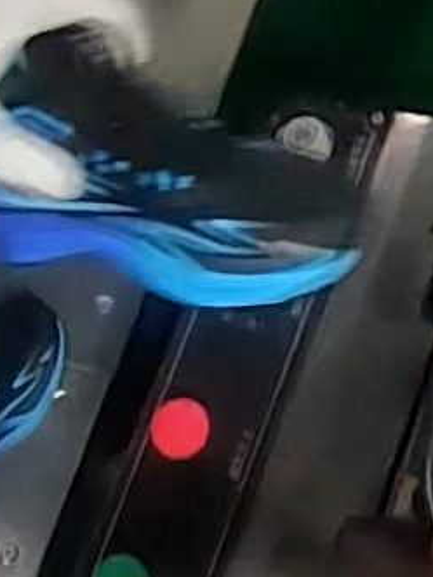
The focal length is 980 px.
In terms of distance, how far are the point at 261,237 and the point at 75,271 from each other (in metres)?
0.409

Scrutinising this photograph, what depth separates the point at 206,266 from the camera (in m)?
0.464

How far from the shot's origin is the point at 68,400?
82.6 cm

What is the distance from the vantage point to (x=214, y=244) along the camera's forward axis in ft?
1.489

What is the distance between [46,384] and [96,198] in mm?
352

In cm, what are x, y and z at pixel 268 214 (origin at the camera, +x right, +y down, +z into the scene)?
(2.3, -3.3, 44.3)

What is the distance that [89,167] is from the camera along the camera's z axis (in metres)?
0.448

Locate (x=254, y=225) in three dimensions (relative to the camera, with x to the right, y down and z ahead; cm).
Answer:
(1.7, -2.8, 44.4)

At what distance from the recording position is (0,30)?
418mm

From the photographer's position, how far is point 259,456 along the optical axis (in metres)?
0.641

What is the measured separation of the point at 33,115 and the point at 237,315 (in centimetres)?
28.9

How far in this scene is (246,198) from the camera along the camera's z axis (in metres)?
0.444

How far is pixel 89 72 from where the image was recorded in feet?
1.447

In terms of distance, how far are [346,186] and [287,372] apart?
239 mm

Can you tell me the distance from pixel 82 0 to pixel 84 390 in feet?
1.504

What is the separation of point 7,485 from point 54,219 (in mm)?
402

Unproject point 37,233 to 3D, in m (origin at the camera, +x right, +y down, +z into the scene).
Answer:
(-0.092, -0.028, 0.499)

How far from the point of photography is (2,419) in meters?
0.753
